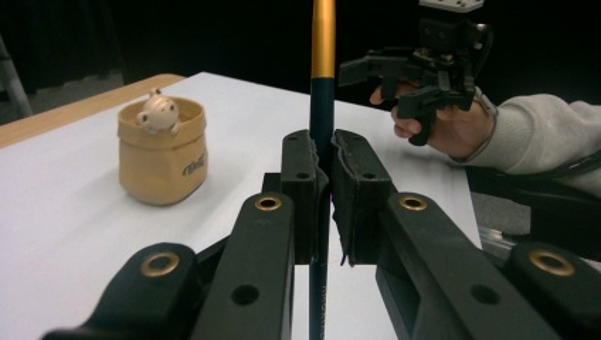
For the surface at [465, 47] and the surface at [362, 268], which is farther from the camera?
surface at [465, 47]
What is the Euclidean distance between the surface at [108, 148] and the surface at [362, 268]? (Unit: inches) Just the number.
12.5
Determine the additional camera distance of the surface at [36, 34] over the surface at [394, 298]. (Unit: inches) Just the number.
71.6
